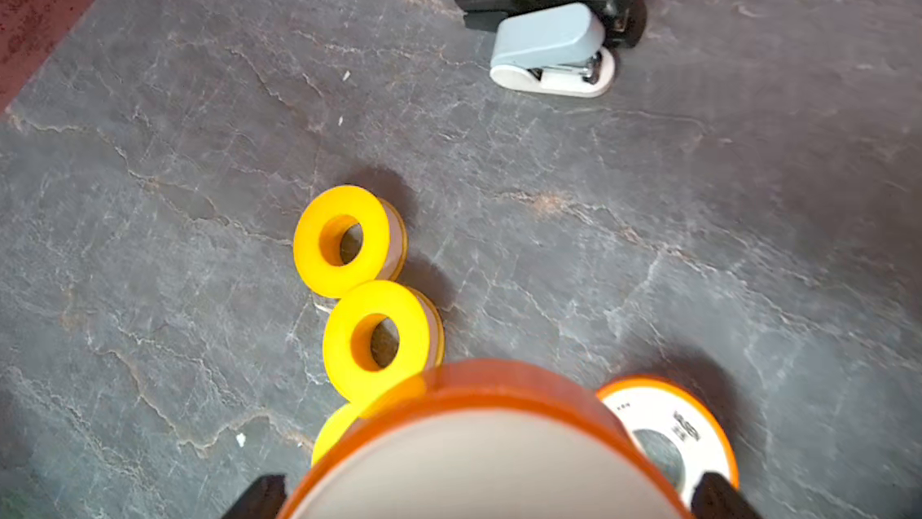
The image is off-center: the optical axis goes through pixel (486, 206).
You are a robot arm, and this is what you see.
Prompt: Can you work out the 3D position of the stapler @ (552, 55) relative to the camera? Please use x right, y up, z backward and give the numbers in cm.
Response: (3.4, 6.6, -27.5)

